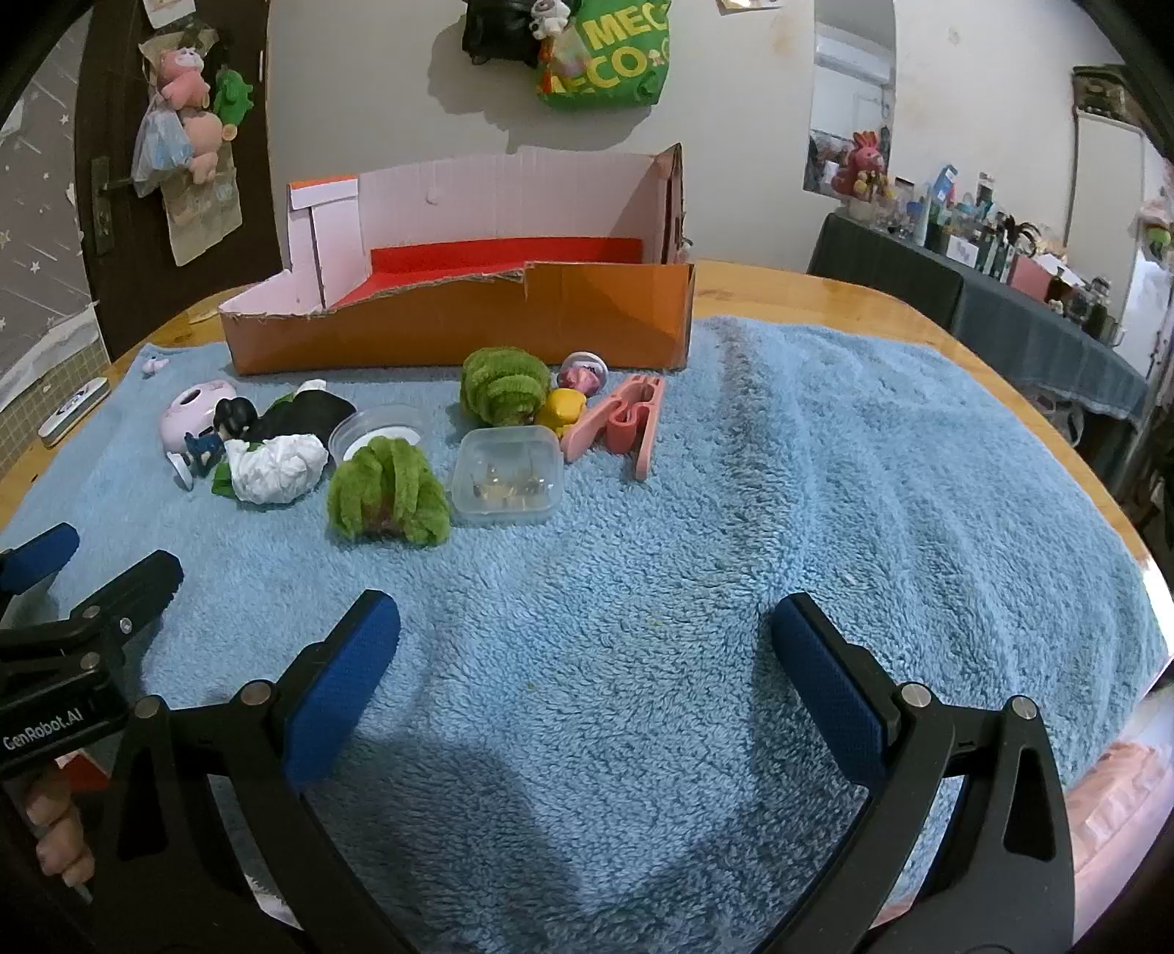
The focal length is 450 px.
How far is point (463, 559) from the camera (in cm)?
12.5
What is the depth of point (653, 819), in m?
0.071
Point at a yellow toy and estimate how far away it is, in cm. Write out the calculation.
Position in the image: (560, 408)
Endpoints: (550, 429), (573, 389)
Size in the image = √((573 - 550)² + (429 - 389)²) = 46 px
Real size ≈ 1.7 cm
Distance from the camera = focal length × real size / size in the image = 450 × 1.7 / 46 = 16.6 cm
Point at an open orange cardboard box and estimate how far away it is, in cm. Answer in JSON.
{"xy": [456, 323], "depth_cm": 19.5}
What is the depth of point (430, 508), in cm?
12.8
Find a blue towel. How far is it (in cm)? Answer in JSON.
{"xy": [807, 478], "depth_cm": 14.9}
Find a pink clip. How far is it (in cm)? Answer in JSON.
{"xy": [624, 425], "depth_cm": 16.1}
